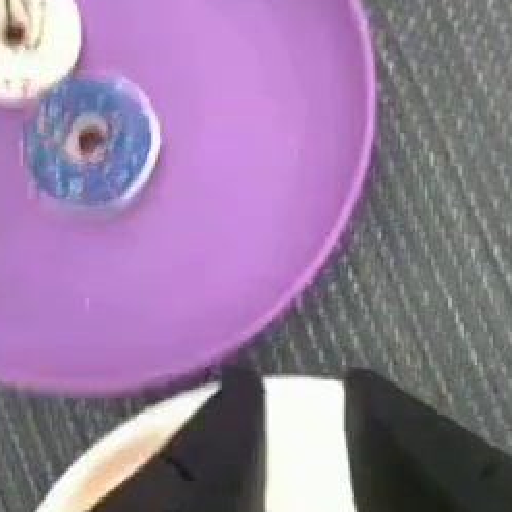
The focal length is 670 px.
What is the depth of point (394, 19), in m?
0.244
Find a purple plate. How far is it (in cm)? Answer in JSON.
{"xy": [69, 303], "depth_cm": 23.7}
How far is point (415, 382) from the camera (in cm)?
23.4
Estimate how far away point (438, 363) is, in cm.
23.4
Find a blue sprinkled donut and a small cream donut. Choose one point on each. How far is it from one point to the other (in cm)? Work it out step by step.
Blue sprinkled donut: at (94, 127), depth ~ 23.2 cm
Small cream donut: at (15, 17), depth ~ 23.5 cm
Gap in the image plane ~ 4.9 cm
Depth gap = 23.5 - 23.2 = 0.3 cm
Total distance = sqrt(gap in the image plane**2 + depth gap**2) = sqrt(4.9**2 + 0.3**2) = 4.9 cm
